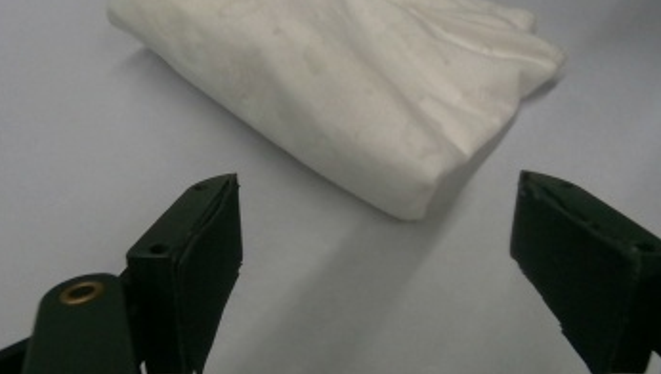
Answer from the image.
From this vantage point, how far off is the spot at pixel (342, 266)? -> 14.5 cm
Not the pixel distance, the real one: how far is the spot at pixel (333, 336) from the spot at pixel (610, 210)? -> 8.6 cm
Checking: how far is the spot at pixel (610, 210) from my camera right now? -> 7.9 cm
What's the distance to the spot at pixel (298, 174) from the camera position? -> 16.6 cm
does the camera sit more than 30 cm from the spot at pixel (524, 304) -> no
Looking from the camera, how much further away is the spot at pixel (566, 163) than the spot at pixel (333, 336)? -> 3.3 cm
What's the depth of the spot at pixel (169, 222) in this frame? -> 7.6 cm
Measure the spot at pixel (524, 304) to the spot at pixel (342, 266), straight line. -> 6.1 cm
